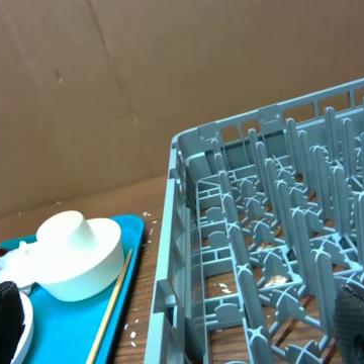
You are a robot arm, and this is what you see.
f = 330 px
1. How far is the cup seen at (79, 258) displaced sideways from the gripper fingers (millimeters)?
Left by 112 mm.
2. How far should I advance the hand so its fingertips are level with the cup seen at (79, 258) (millimeters)?
228 mm.
